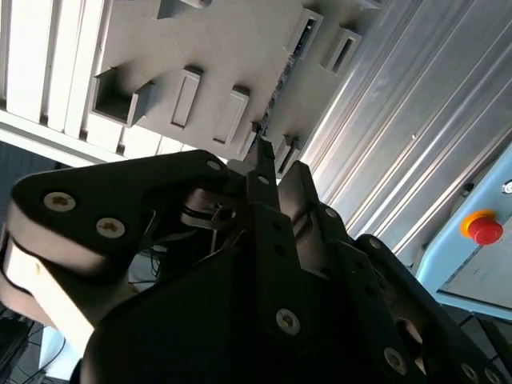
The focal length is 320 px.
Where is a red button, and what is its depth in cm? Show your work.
Position in the image: (484, 230)
Opposite edges: (474, 220), (495, 241)
Apparent size = √((495 - 474)² + (241 - 220)²) = 30 px
Physical size ≈ 2.9 cm
Distance from the camera = focal length · physical size / apparent size = 320 · 2.9 / 30 = 30.9 cm
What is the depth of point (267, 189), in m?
0.12
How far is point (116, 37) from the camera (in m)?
0.28
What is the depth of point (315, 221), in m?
0.12
